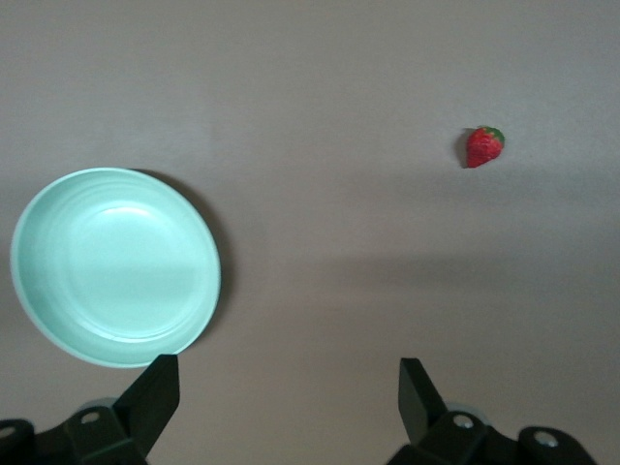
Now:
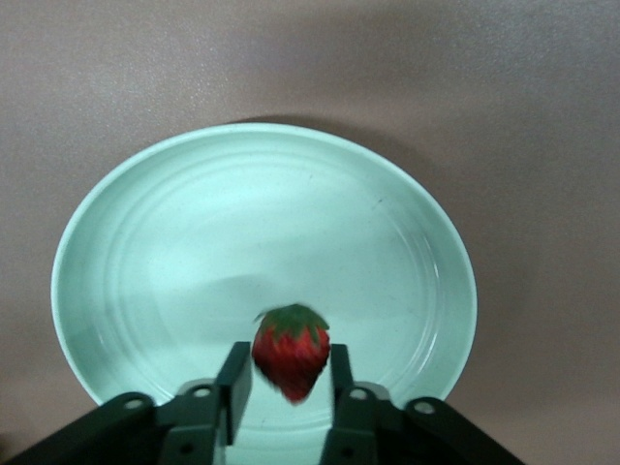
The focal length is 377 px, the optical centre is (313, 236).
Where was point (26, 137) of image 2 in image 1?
[29, 158]
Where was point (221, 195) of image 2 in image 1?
[112, 200]
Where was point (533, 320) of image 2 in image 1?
[268, 297]
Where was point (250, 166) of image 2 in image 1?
[127, 189]
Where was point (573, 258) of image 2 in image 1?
[285, 264]
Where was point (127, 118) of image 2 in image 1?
[77, 159]
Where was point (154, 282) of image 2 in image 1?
[70, 239]
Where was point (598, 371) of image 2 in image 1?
[307, 338]
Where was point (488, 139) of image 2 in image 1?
[239, 196]
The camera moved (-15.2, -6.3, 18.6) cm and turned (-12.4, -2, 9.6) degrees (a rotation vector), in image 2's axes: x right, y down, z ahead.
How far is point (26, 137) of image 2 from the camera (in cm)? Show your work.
Match in image 1: (29, 158)
Lens distortion: small
Without the rotation = (29, 158) rotated by (12.4, 2, -9.6) degrees = (18, 122)
Disparity in y = 122 - 137 = -15 px
Pixels from centre = 122 - 236 = -114 px
Depth = (focal length * move down - pixels from centre * move ahead) / disparity = (377 * (-6.3) - (-114) * 18.6) / (-15) = (-2375.1 - (-2120.4)) / (-15) = -254.7 / (-15) = 17.0 cm
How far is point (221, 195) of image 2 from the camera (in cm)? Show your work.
Match in image 1: (112, 200)
Lens distortion: small
Without the rotation = (112, 200) rotated by (12.4, 2, -9.6) degrees = (112, 151)
Disparity in x = 112 - 221 = -109 px
Pixels from centre = 112 - 313 = -201 px
Depth = (focal length * move right - pixels from centre * move ahead) / disparity = (377 * (-15.2) - (-201) * 18.6) / (-109) = (-5730.4 - (-3738.6)) / (-109) = -1991.8 / (-109) = 18.3 cm
